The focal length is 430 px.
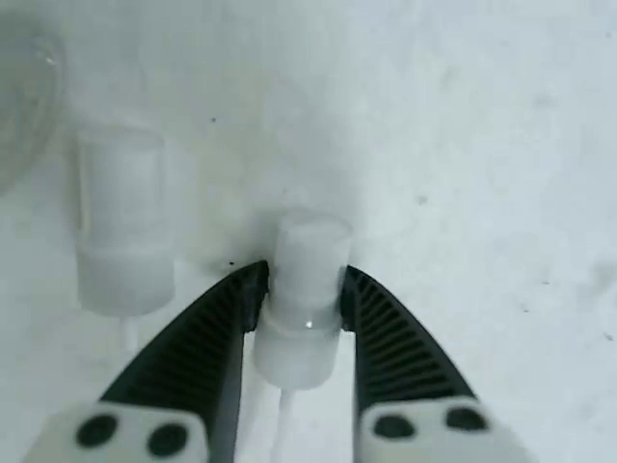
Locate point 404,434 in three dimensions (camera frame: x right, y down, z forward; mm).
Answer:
(15, 35, 75)

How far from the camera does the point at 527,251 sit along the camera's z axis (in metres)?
0.12

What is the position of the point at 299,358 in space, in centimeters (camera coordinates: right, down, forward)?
(-0.5, 3.5, 12.2)

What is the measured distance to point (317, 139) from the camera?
0.11 metres

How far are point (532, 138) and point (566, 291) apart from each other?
50mm

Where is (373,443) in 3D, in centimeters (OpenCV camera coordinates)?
(0.9, 3.5, 7.2)

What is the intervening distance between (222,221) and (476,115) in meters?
0.07

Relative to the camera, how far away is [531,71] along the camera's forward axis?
4.14 inches

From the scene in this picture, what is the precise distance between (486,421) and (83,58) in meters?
0.11

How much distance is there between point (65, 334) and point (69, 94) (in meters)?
0.07

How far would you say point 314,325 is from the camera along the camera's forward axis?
12.0 cm

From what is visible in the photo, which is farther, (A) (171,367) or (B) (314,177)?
(B) (314,177)

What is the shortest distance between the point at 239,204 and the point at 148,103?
33mm

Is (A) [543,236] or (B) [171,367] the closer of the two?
(B) [171,367]

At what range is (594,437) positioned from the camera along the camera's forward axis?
0.16 m

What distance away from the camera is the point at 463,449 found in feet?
0.24

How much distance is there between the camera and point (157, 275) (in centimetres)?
12.3

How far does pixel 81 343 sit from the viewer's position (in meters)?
0.13

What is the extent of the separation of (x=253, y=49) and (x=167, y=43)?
0.02m

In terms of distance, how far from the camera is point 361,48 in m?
0.10

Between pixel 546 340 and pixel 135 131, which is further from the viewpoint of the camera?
pixel 546 340
